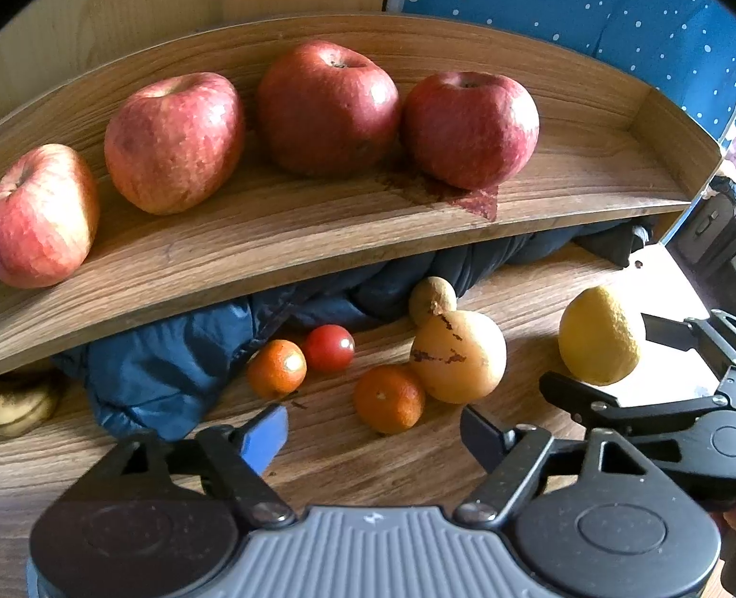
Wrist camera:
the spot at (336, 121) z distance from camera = 0.127 meters.
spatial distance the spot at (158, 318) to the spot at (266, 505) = 0.100 meters.
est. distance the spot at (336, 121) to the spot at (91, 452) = 0.207 meters.
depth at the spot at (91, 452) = 0.136 meters.
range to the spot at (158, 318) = 0.127 meters.
